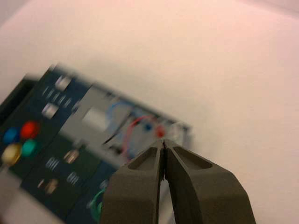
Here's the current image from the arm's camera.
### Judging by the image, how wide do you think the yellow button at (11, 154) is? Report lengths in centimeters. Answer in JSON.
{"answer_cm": 3.0}

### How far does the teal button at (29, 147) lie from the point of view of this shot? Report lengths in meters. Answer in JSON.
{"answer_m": 0.330}

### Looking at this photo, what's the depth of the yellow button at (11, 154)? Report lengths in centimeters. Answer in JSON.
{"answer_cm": 33.1}

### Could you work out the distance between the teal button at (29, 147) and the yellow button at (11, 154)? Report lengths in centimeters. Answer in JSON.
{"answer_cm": 3.4}

